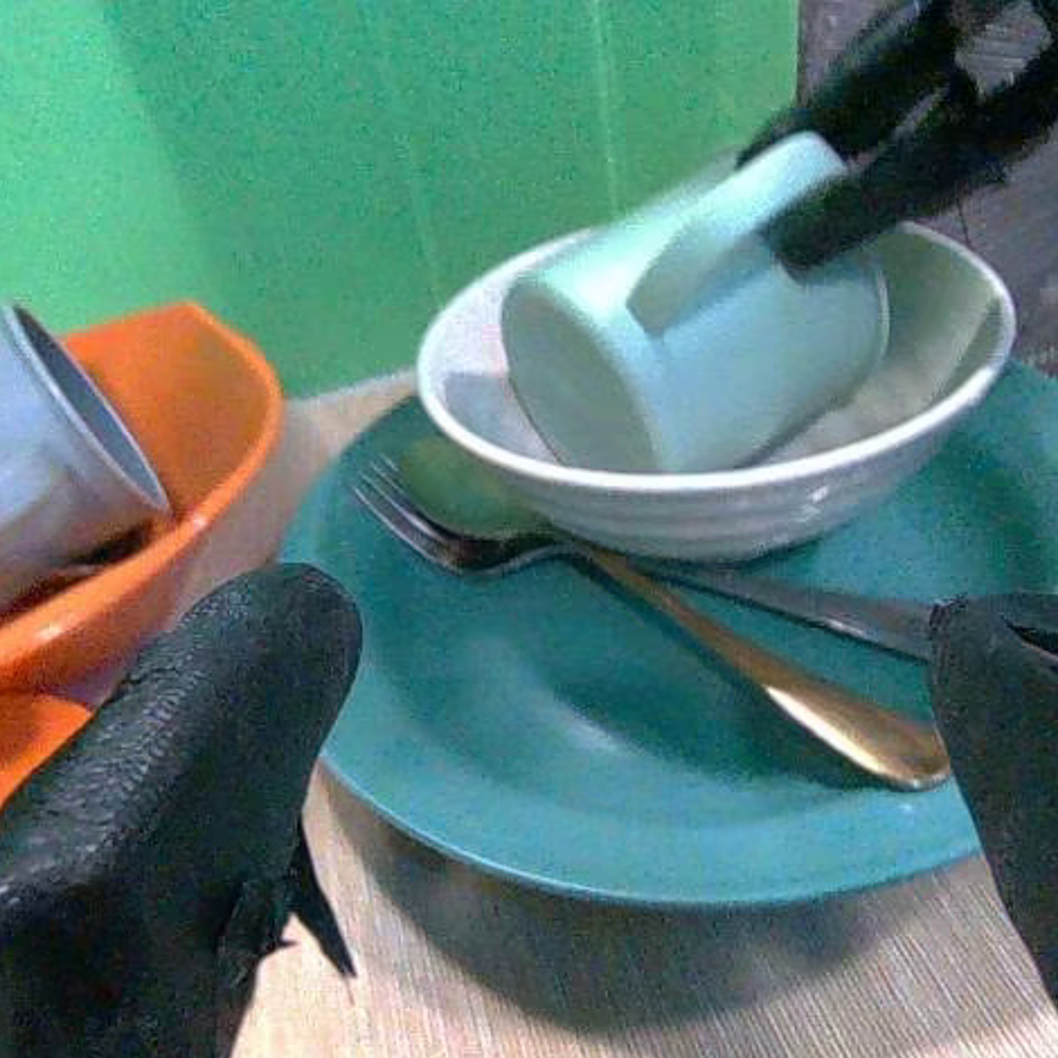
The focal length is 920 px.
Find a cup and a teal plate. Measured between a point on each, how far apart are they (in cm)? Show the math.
Cup: pixel (667, 347), depth ≈ 20.8 cm
Teal plate: pixel (532, 721), depth ≈ 22.6 cm
Difference across the image ≈ 9.4 cm
Depth difference = 22.6 - 20.8 = 1.8 cm
Distance = √(difference across the image² + depth difference²) = √(9.4² + 1.8²) = 9.6 cm
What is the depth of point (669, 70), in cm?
35.4
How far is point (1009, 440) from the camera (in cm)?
24.9
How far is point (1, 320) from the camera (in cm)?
26.9
